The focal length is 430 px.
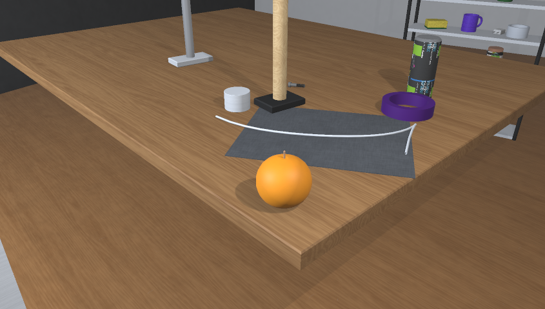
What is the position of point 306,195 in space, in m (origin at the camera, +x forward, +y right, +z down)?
(0.551, 0.044, 0.052)

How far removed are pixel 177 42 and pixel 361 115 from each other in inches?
30.43

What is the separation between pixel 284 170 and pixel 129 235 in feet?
3.59

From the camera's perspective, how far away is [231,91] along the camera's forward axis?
34.09 inches

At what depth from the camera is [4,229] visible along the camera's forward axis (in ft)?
4.90

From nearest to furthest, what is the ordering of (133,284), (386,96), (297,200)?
1. (297,200)
2. (386,96)
3. (133,284)

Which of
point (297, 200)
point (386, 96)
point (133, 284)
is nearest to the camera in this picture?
point (297, 200)

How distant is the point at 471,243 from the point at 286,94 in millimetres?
926

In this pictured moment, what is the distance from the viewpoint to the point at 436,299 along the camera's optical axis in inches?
48.00

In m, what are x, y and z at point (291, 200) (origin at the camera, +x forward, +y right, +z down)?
(0.539, 0.024, 0.058)

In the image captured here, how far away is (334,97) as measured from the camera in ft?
3.10

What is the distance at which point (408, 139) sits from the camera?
0.74 metres

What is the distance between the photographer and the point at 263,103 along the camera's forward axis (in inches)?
34.20

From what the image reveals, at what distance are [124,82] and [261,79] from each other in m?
0.33

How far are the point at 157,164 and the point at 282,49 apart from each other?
32.8cm

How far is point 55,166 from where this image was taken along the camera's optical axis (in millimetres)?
1892

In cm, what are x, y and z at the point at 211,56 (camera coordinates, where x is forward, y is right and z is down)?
(118.2, -16.9, -27.0)

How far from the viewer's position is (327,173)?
65.1 cm

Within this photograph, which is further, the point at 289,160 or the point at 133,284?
the point at 133,284

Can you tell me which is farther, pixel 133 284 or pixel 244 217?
pixel 133 284

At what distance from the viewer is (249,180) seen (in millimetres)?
632

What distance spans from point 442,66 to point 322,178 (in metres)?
0.69

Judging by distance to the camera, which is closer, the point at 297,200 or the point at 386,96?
the point at 297,200
